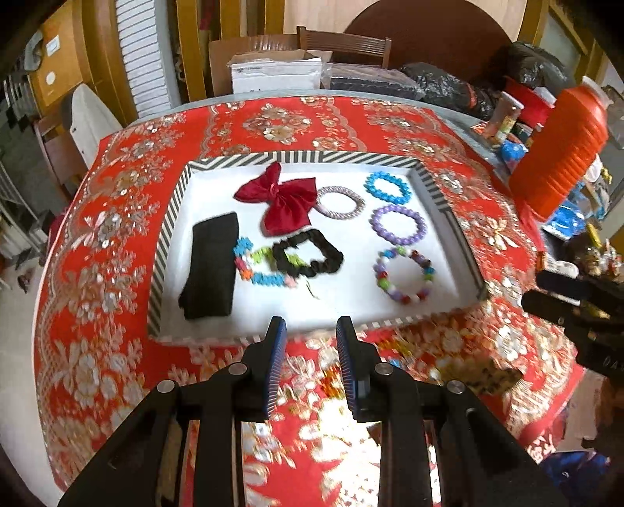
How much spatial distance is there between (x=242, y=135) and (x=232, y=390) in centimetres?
41.2

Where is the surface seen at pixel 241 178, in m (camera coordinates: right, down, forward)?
(-0.096, -0.113, 0.299)

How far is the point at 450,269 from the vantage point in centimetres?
25.5

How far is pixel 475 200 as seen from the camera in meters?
0.335

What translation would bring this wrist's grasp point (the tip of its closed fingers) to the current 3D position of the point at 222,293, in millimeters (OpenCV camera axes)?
(-79, -8, 69)

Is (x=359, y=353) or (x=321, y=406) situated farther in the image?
(x=321, y=406)

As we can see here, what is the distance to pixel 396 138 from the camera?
404 mm

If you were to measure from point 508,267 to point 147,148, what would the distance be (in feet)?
2.172

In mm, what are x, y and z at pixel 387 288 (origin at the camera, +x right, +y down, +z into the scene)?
(75, 26, 232)

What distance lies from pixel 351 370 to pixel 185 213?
26.3 cm

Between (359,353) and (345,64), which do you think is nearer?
(359,353)

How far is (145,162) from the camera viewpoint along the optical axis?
32.5cm

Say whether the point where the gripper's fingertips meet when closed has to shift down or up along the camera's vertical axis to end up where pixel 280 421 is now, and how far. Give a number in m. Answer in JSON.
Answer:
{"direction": "down", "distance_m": 0.098}

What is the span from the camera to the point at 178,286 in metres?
0.217

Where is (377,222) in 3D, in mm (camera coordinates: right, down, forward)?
(75, -47, 271)

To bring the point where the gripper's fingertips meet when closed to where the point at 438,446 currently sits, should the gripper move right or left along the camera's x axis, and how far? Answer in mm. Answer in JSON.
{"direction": "right", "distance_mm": 39}

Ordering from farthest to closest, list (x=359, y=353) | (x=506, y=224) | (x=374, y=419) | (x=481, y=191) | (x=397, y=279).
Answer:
(x=481, y=191) > (x=506, y=224) > (x=397, y=279) > (x=359, y=353) > (x=374, y=419)

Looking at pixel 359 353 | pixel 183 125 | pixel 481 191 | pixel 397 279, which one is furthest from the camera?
pixel 183 125

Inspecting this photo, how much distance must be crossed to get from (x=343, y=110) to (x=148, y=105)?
37.34 inches

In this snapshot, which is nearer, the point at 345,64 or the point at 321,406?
the point at 321,406

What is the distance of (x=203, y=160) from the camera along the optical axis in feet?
0.884

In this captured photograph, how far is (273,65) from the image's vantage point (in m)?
0.483

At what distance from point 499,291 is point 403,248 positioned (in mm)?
158

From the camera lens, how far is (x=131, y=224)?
0.256 metres

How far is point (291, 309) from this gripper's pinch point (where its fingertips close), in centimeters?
9.0

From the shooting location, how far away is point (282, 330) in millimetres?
116
